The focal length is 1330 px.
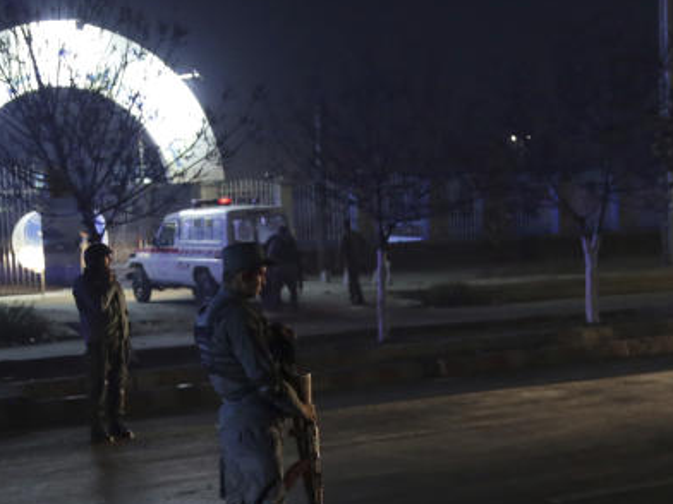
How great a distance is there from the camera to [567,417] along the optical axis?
12.8m

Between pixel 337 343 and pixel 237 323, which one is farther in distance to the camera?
pixel 337 343

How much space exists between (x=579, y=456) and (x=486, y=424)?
1.94 m

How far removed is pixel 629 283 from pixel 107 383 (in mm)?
18984

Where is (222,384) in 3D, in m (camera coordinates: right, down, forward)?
(-0.53, 0.62, 6.15)

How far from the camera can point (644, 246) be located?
140 feet

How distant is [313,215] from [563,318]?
1365 centimetres

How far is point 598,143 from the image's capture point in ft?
72.4

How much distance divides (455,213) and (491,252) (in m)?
1.52

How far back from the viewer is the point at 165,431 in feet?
42.3

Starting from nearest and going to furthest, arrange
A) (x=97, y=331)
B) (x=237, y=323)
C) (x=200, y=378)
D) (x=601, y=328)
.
(x=237, y=323) < (x=97, y=331) < (x=200, y=378) < (x=601, y=328)

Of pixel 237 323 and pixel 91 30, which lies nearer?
pixel 237 323

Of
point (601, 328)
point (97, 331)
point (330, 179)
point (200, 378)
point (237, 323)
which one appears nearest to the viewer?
point (237, 323)

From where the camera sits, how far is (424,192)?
24187 mm

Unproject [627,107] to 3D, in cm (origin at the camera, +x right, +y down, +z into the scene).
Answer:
(471, -234, 2213)

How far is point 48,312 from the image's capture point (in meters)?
25.6

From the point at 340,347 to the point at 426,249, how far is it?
58.3 feet

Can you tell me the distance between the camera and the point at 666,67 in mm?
25166

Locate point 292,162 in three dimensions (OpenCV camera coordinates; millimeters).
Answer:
(-1193, -2419, 36083)

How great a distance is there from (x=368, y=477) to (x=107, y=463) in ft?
7.97

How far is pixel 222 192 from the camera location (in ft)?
112

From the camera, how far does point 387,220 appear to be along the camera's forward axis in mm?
23753

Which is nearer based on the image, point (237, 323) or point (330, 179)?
point (237, 323)
